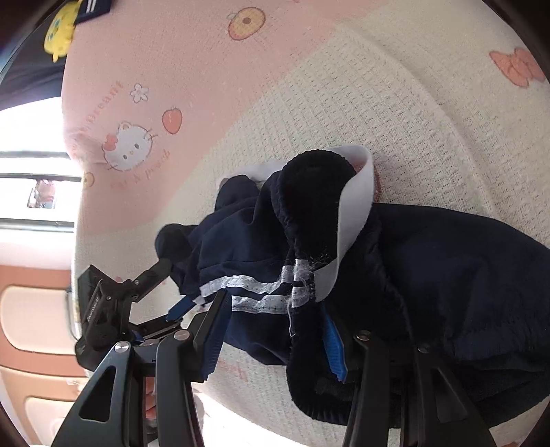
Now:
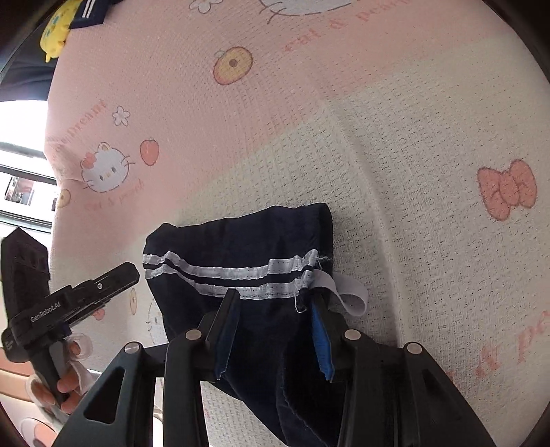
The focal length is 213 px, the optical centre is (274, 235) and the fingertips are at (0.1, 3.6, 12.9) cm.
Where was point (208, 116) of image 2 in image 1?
[230, 69]
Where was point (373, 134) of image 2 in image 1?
[390, 38]
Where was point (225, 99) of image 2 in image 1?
[244, 50]
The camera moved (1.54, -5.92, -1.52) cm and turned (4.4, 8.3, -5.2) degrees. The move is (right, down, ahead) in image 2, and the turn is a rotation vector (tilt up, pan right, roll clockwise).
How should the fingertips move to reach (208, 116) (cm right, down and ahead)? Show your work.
Same point in image 1: (230, 69)
Lens distortion: too large to triangulate
Depth ≈ 25.7 cm
Right of the camera ≈ -9.4 cm
Down from the camera ≈ -16.9 cm
From the fingertips = (right, down, depth) - fingertips = (-9.4, -16.9, 25.7) - (0.1, 3.6, 12.9) = (-9.5, -20.5, 12.8) cm
If I closed now, would that point be between the fingertips? no
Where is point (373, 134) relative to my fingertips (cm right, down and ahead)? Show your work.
Same point in image 1: (390, 38)
Lens distortion: too large to triangulate
Depth ≈ 11.9 cm
Right of the camera ≈ 6.6 cm
Down from the camera ≈ -6.8 cm
From the fingertips = (right, down, depth) - fingertips = (6.6, -6.8, 11.9) - (0.1, 3.6, 12.9) = (6.5, -10.4, -1.0) cm
If I closed now, would that point be between the fingertips? no
